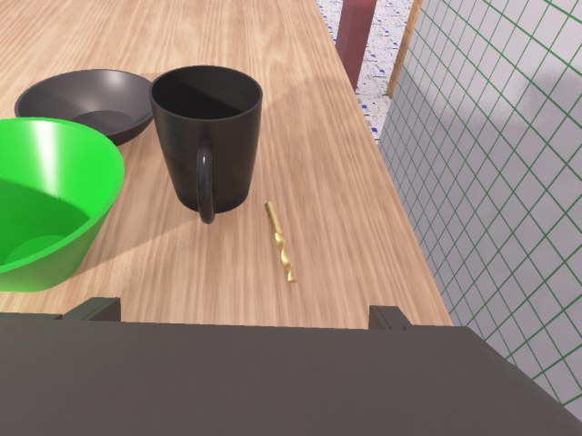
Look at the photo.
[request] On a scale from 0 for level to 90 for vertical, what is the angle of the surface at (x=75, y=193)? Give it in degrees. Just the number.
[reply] 59
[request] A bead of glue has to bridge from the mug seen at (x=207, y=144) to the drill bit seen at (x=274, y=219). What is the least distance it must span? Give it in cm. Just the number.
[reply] 1.9
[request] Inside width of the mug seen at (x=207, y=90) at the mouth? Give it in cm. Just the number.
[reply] 7.9
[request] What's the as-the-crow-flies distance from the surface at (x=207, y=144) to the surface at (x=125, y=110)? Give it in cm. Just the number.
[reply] 21.3
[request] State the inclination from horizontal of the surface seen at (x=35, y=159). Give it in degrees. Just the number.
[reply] 60
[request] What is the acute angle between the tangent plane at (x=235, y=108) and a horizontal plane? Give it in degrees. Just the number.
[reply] 86
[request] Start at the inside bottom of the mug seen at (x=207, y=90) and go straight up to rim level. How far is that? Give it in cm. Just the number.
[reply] 9.5
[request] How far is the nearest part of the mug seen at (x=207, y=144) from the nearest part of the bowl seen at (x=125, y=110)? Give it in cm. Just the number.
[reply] 4.3
